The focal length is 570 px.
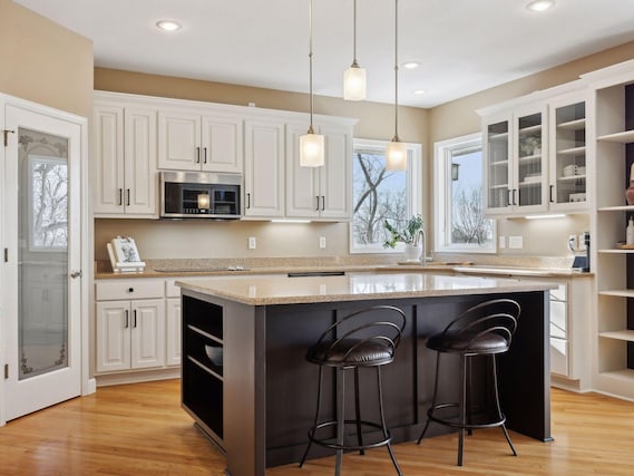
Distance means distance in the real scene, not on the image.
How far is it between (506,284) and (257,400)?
1.61 metres

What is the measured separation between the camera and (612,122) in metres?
4.50

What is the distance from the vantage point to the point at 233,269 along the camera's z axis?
537cm

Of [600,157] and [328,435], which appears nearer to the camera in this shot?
[328,435]

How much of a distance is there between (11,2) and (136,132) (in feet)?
4.72

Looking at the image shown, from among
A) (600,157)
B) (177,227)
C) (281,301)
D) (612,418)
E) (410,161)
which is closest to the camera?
(281,301)

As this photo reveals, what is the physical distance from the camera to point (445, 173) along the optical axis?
261 inches

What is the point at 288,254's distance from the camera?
5965mm

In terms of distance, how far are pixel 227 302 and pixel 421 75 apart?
3.46 meters

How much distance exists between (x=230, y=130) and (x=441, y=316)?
2.87 metres

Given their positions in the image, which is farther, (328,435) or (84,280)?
(84,280)

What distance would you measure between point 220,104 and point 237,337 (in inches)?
125

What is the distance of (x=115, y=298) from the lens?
459 centimetres

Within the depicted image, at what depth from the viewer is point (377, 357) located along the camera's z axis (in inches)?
106

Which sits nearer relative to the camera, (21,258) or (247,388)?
(247,388)

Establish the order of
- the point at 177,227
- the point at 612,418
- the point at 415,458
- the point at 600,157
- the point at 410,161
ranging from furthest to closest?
the point at 410,161, the point at 177,227, the point at 600,157, the point at 612,418, the point at 415,458

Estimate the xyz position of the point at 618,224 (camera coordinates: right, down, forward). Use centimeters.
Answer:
(238, -11, 456)

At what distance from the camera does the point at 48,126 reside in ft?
13.2

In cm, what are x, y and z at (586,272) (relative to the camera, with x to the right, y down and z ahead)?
(213, 27, 456)

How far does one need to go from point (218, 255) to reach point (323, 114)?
1.89 m

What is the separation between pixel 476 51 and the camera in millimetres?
4792

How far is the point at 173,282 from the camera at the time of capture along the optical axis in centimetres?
480

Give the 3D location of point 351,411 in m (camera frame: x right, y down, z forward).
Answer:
(0.19, 0.96, 3.17)
